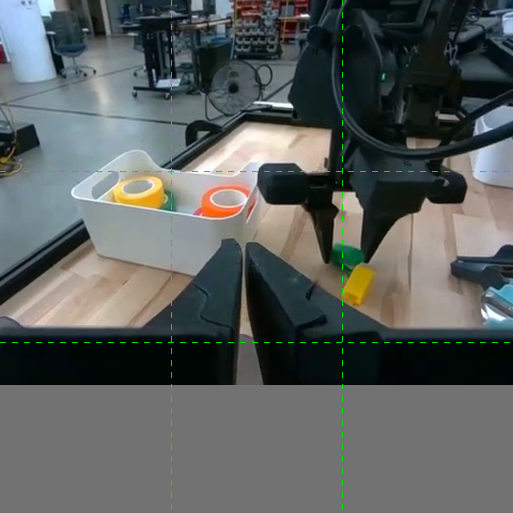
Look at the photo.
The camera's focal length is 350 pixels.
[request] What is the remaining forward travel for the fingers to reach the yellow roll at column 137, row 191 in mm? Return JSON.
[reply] {"answer_mm": 323}
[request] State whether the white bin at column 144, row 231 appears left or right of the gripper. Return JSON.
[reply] {"answer": "left"}
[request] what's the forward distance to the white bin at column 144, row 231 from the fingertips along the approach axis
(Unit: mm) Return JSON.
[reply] {"answer_mm": 222}
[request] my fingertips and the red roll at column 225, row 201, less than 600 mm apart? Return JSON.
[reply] {"answer": true}
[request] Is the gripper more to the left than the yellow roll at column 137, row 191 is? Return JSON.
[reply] {"answer": false}
